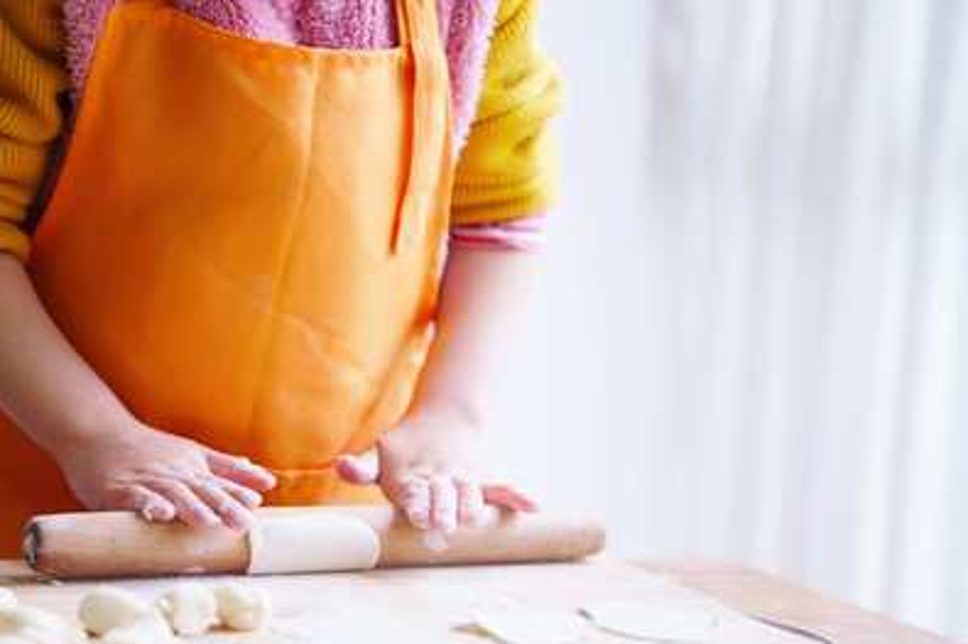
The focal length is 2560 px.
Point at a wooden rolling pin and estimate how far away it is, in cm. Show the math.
Location: (231, 549)
Edge pixels: (25, 544), (604, 539)
Size in the image = √((604 − 25)² + (544 − 539)²) = 579 px
Physical size ≈ 30.7 cm
Distance from the camera = focal length × physical size ÷ size in the image = 2560 × 30.7 ÷ 579 = 135.7 cm
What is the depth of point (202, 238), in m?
1.478
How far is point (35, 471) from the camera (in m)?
1.570
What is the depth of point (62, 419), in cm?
144.3
